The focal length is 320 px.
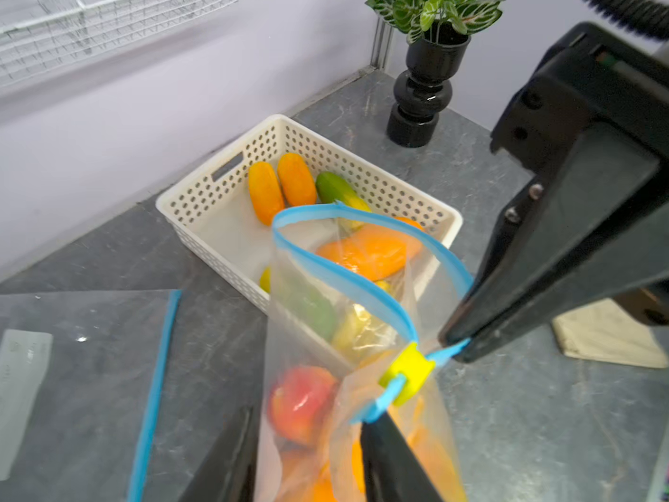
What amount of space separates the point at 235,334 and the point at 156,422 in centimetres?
12.4

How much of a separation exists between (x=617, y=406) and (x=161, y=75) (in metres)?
0.737

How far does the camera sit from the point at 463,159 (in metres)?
0.641

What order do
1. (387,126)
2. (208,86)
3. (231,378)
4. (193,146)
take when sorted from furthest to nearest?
(387,126)
(193,146)
(208,86)
(231,378)

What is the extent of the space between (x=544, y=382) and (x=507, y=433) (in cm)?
8.3

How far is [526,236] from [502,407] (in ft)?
1.233

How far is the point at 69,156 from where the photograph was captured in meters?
0.424

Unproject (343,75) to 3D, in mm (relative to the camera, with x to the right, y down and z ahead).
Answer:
(18, -407, 786)

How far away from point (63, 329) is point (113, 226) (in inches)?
6.31

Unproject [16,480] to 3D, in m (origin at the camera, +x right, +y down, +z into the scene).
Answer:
(-0.329, 0.222, 0.306)

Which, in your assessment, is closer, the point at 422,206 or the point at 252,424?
the point at 252,424

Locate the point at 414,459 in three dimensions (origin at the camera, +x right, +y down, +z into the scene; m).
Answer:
(0.018, 0.045, 0.077)

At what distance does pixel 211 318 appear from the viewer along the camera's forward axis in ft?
1.374

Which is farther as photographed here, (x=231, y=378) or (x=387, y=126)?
(x=387, y=126)

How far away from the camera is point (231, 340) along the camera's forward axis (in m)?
0.407

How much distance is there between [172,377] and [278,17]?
0.577 meters

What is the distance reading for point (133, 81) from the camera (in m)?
0.434

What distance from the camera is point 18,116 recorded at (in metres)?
0.357

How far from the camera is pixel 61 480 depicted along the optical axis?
0.312 meters

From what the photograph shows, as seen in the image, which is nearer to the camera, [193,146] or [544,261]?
[544,261]

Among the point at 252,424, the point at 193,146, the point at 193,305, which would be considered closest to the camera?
the point at 252,424

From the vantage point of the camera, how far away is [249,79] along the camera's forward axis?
58.3cm

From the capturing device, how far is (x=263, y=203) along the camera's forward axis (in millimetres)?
482
